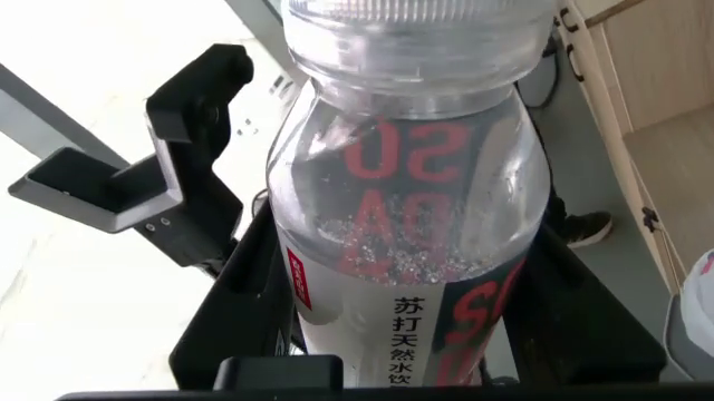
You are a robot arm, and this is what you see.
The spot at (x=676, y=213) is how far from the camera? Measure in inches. 22.6 in.
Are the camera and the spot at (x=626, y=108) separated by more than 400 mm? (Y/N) Y
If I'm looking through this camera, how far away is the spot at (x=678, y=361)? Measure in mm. Estimated at 977 mm.
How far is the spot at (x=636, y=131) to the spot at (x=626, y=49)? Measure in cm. Roughly 18.8 cm in a straight line.
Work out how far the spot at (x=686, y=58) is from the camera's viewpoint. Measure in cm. Depth: 59.0 cm.
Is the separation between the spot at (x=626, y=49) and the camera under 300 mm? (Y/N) N
